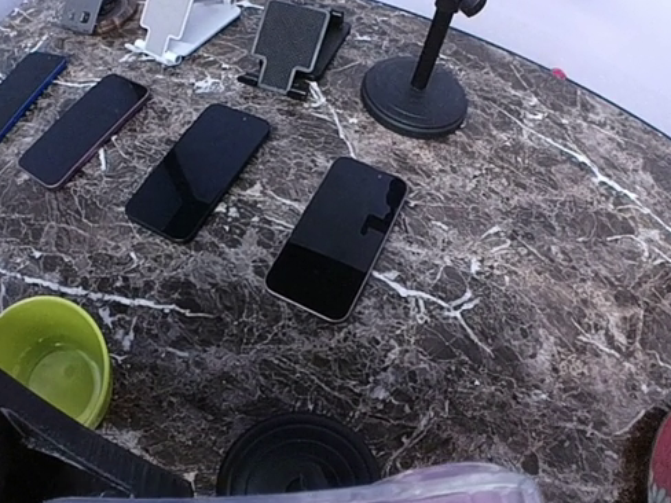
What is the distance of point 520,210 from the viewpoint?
16.72 inches

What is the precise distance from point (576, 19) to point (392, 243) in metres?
0.396

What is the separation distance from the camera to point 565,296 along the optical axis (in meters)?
0.387

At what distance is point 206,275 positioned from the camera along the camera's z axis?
0.363 m

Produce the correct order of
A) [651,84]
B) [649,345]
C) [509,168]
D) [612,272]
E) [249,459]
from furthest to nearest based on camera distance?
1. [651,84]
2. [509,168]
3. [612,272]
4. [649,345]
5. [249,459]

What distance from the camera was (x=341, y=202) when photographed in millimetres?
397

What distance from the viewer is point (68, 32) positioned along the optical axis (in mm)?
504

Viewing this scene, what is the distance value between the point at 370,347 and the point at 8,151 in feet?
1.355

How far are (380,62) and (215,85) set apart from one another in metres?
0.176

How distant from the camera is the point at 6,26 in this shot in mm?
514

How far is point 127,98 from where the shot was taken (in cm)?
43.7

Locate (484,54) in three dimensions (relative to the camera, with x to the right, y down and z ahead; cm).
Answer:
(18.7, -24.5, 53.5)

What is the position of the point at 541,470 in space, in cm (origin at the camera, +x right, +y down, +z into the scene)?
(16.2, 16.5, 31.4)

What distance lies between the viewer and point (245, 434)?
0.302 metres

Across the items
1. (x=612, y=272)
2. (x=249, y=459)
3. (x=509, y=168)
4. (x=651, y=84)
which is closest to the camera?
(x=249, y=459)

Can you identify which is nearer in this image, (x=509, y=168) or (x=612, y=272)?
(x=612, y=272)

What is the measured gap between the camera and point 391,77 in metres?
0.465

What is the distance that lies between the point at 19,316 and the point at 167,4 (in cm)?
35.9

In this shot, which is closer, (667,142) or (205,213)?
(205,213)

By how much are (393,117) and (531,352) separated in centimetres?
24.9

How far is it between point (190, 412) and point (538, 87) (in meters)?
0.515

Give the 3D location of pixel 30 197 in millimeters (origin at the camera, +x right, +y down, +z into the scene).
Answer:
(-288, -57, 382)

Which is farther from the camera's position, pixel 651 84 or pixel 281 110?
pixel 651 84
